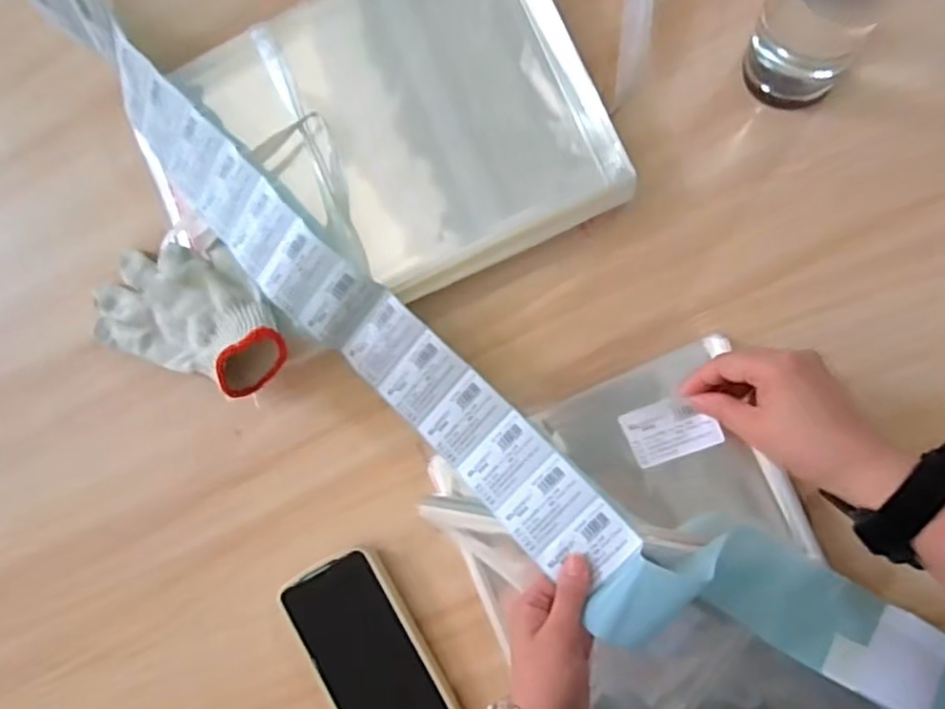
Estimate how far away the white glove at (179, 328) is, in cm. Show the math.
Edge pixels: (94, 333), (282, 334)
Actual size ≈ 14.4 cm
Size in the image = √((282 - 94)² + (334 - 333)²) = 188 px
Focal length ≈ 680 px
Distance = focal length × actual size / size in the image = 680 × 14.4 / 188 = 52.1 cm
